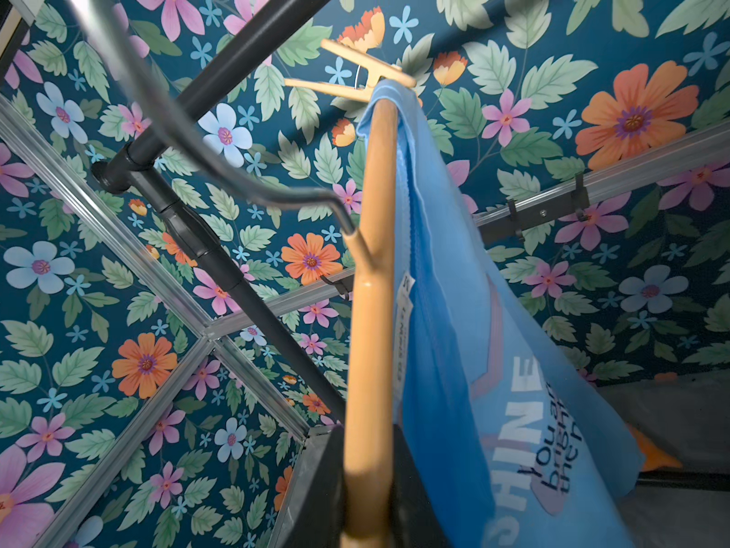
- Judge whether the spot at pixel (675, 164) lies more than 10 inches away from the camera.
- Yep
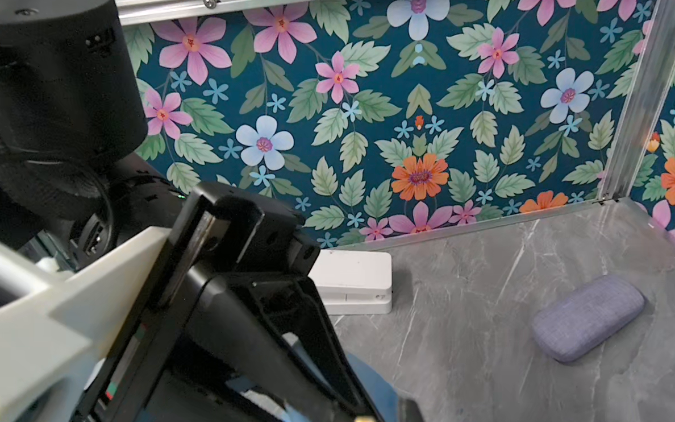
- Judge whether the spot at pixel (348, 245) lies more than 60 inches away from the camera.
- Nope
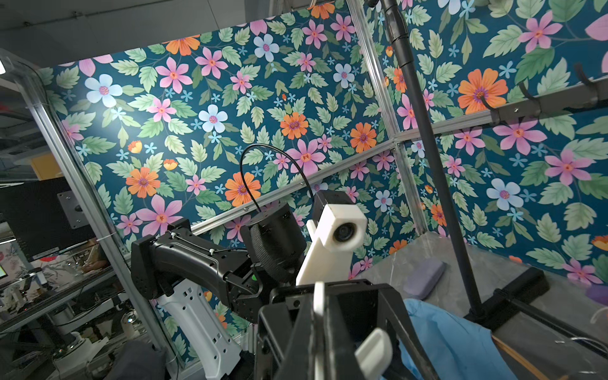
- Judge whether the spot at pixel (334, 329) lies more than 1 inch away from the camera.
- Yep
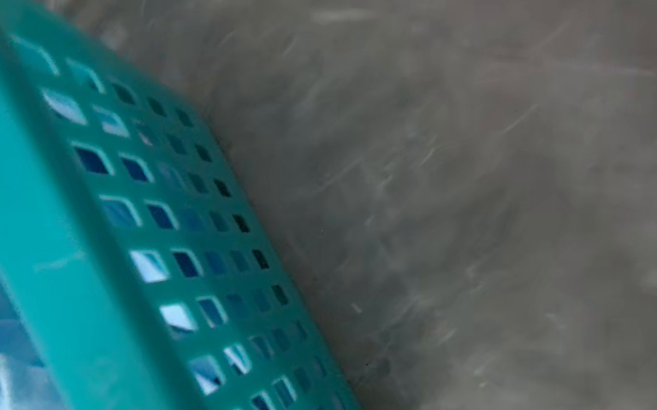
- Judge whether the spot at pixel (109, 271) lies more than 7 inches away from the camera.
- Nope
